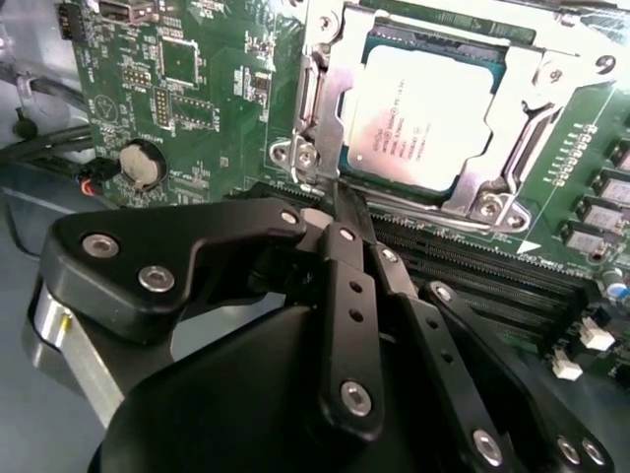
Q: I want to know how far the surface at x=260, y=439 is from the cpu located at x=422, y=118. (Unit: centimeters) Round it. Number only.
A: 11
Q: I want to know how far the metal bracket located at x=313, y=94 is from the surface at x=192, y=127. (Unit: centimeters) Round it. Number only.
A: 6
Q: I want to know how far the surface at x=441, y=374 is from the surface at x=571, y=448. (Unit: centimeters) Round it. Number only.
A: 3
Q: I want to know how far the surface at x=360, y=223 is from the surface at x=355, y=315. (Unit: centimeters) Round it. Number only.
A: 6
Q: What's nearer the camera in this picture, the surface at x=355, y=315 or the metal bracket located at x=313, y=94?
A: surface at x=355, y=315
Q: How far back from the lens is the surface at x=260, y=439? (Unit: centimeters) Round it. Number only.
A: 6
